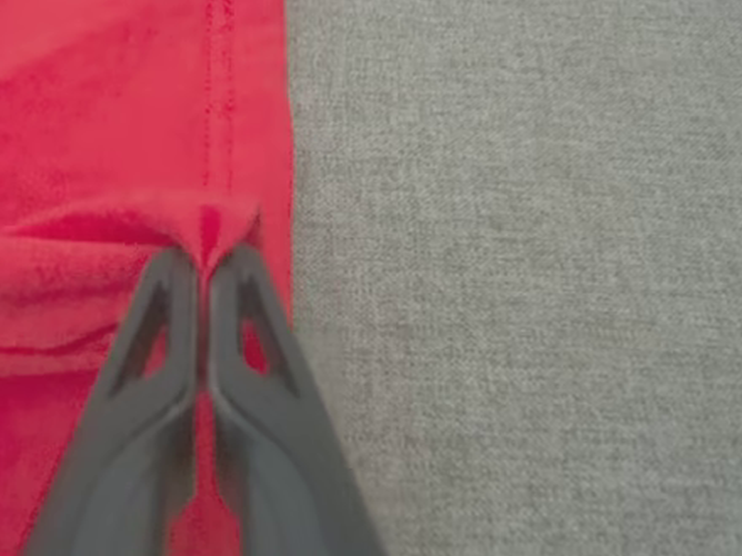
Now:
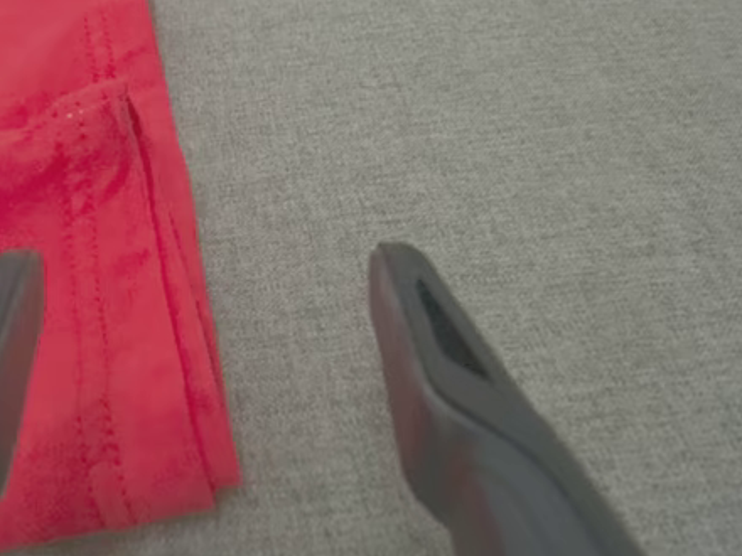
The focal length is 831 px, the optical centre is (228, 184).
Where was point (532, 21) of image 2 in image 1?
[707, 18]
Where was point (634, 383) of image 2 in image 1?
[736, 486]
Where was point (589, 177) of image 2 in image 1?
[735, 229]
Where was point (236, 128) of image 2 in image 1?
[354, 90]
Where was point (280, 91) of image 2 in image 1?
[409, 53]
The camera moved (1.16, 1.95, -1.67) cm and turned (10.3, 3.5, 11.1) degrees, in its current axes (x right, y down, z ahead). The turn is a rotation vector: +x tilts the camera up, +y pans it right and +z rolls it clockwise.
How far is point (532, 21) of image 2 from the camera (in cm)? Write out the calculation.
Same point in image 1: (707, 18)
Lens distortion: small
Corrected for the turn = (707, 18) rotated by (-10.3, -3.5, -11.1) degrees = (606, 93)
Disparity in x = 606 − 532 = 74 px
Pixels from centre = 606 − 228 = 378 px
Depth = (focal length × move right − pixels from centre × move ahead) ÷ disparity = (831 × 1.16 − 378 × (-1.67)) ÷ 74 = (963.96 − (-631.26)) ÷ 74 = 1595.22 ÷ 74 = 21.6 cm
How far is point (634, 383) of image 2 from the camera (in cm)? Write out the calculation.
Same point in image 1: (736, 486)
Lens distortion: too large to triangulate
Depth by eye ≈ 13.5 cm
